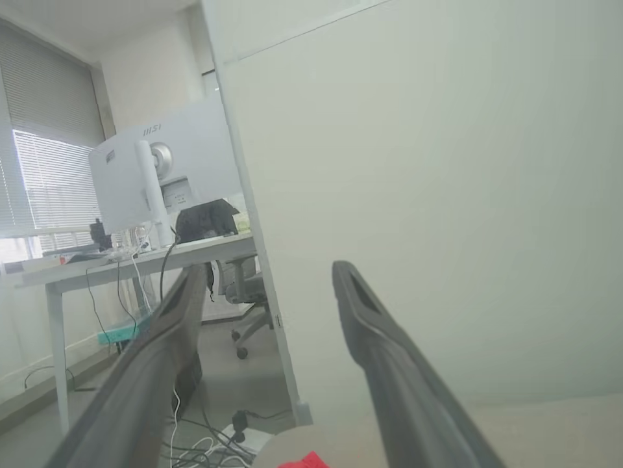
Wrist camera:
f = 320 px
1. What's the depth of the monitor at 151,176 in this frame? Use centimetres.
About 106.3 cm
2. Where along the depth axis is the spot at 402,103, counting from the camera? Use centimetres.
About 82.4 cm
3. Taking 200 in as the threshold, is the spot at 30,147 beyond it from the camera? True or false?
False
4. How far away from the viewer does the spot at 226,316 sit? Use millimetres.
About 3161 mm
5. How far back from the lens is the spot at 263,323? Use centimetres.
About 230.4 cm
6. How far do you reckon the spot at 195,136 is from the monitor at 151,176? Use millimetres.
About 212 mm
